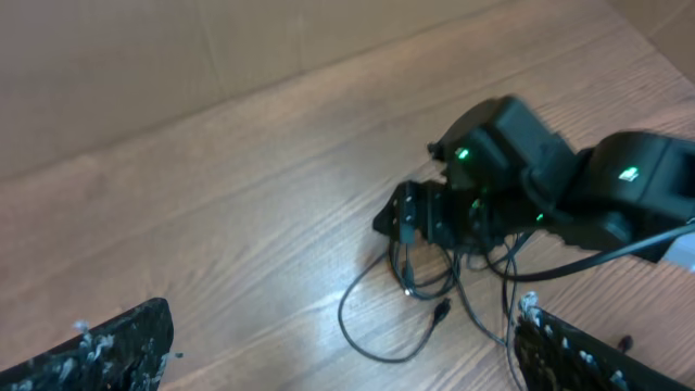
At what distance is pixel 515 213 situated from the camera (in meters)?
0.313

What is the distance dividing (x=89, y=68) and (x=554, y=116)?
764 millimetres

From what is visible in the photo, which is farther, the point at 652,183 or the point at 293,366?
the point at 293,366

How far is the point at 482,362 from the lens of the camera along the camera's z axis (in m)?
0.495

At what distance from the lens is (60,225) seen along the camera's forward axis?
512 millimetres

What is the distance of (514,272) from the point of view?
54.7 centimetres

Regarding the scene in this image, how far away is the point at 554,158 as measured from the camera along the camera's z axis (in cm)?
28.0

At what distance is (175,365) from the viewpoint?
0.458 meters

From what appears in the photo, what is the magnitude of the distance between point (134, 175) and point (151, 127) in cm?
8.9

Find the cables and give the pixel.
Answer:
(440,312)

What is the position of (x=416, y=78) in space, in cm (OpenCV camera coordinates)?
(13.0, -22.6, 67.7)

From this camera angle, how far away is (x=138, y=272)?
49.8 cm

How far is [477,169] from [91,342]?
11.47 inches

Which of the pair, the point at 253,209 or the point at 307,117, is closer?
the point at 253,209

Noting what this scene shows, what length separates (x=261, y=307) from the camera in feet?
1.625

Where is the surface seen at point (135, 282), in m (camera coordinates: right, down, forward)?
(-0.300, 0.122, 0.492)

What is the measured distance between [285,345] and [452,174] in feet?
1.078

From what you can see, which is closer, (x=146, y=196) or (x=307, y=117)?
(x=146, y=196)
